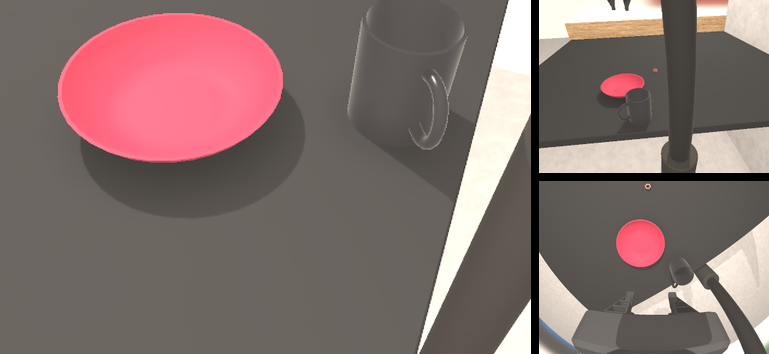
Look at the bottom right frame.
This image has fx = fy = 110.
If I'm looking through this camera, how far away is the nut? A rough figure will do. Around 13 inches.
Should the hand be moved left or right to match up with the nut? Left, judging by the image.
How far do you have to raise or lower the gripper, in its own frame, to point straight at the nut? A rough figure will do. You need 9 inches up.
